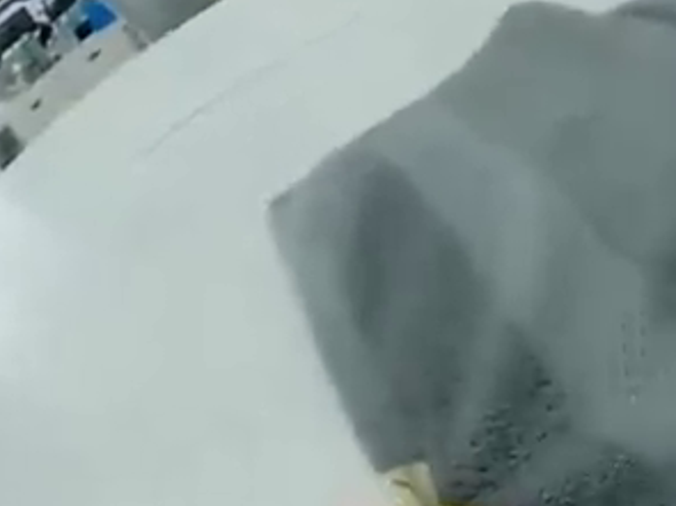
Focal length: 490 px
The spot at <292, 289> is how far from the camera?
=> 19.7 cm
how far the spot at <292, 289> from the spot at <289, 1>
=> 53.3 cm
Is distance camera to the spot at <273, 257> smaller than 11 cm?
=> no
